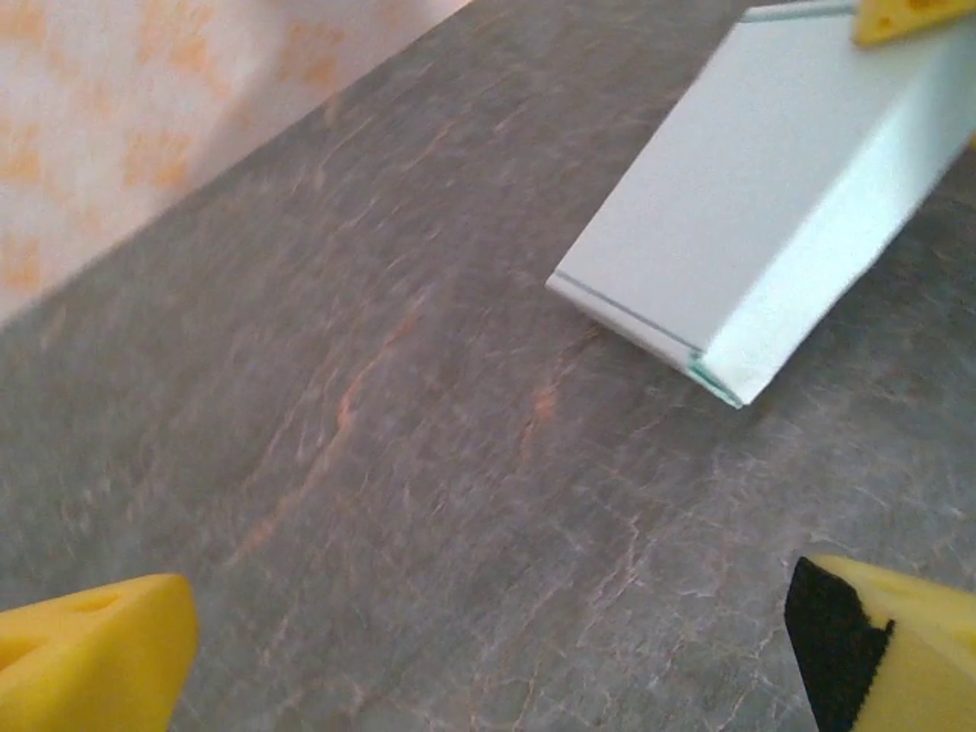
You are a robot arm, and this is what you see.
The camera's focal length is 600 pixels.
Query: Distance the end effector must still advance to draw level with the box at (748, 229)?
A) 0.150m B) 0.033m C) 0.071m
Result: A) 0.150m
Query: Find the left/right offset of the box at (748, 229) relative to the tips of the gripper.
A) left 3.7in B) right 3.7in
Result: B) right 3.7in
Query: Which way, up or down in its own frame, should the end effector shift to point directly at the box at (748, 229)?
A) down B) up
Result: B) up
